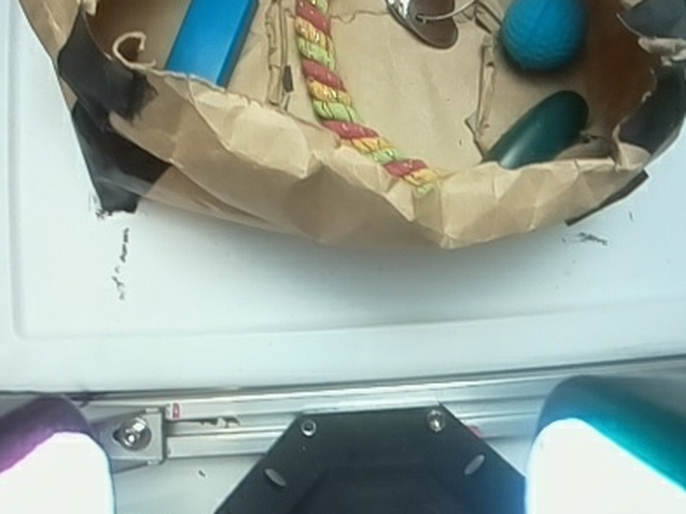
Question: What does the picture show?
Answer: A robot gripper's view of a white surface with a brown paper container, patched with black tape, holding a blue block, a colourful twisted rope, a textured blue ball, a dark green rounded object and a shiny metal item.

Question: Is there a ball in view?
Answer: Yes, a blue one.

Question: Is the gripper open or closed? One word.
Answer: Open

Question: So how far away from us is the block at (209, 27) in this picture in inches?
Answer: Estimated at 10.8 inches.

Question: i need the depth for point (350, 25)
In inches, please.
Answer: About 11.5 inches.

